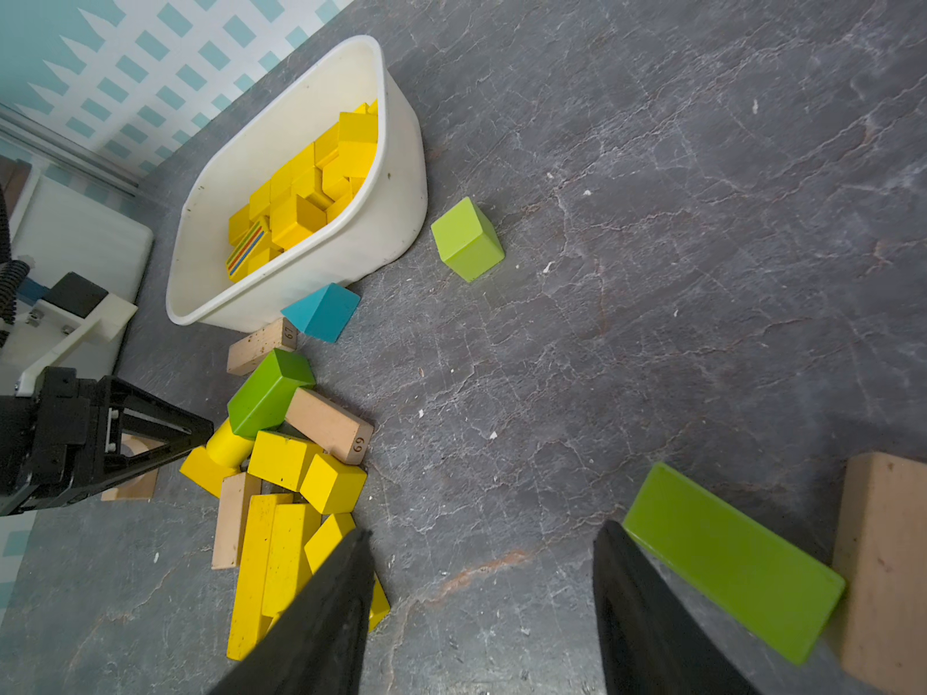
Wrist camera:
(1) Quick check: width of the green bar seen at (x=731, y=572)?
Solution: roughly 2.8 centimetres
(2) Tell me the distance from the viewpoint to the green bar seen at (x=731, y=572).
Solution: roughly 12.8 centimetres
